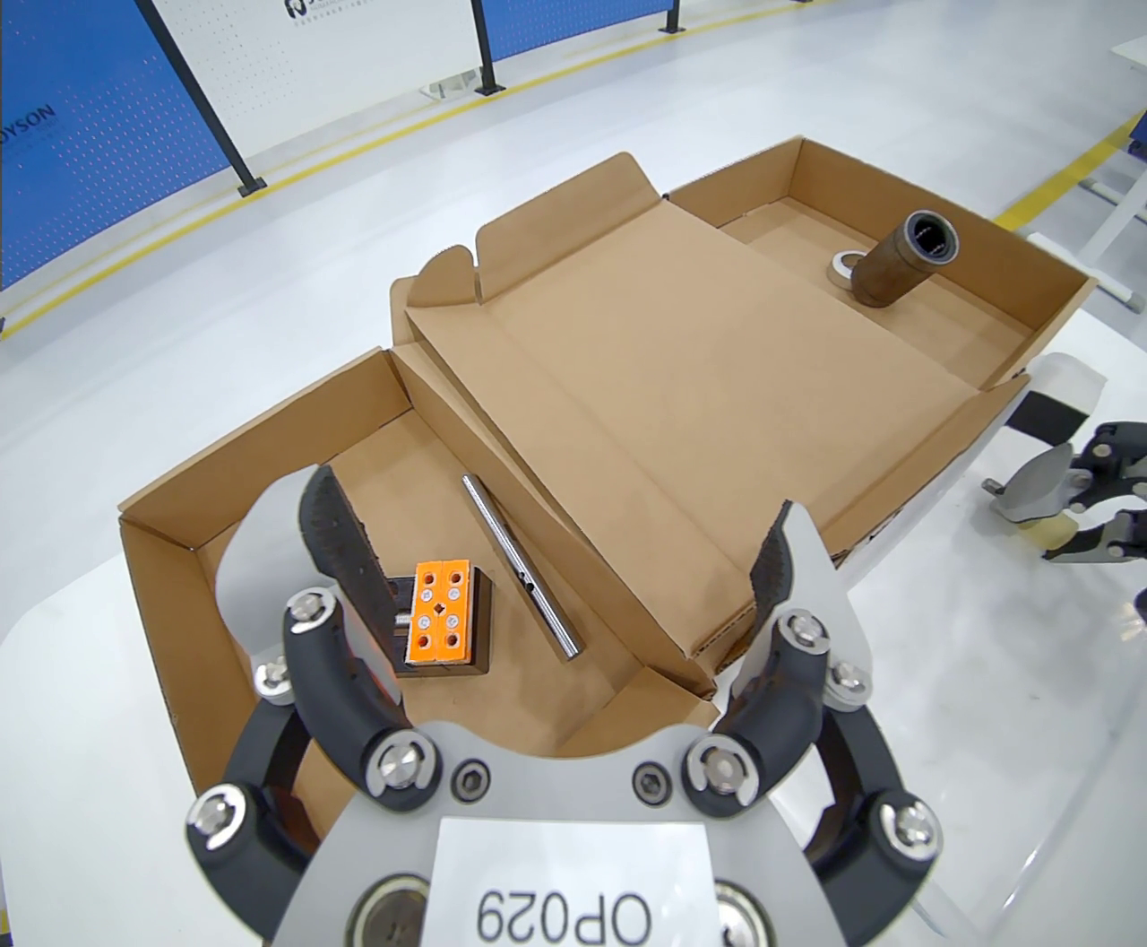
From one end to the other, the orange block is roughly 5.6 centimeters.
Looking at the brown sleeve and the thin metal rod, what sits nearer the lens is the thin metal rod.
The width of the orange block is 3.5 centimeters.
The orange block appears at a camera distance of 23.7 centimeters.
The estimated distance from the orange block located at x=442, y=613 to the thin metal rod located at x=520, y=566 is 6.6 centimeters.
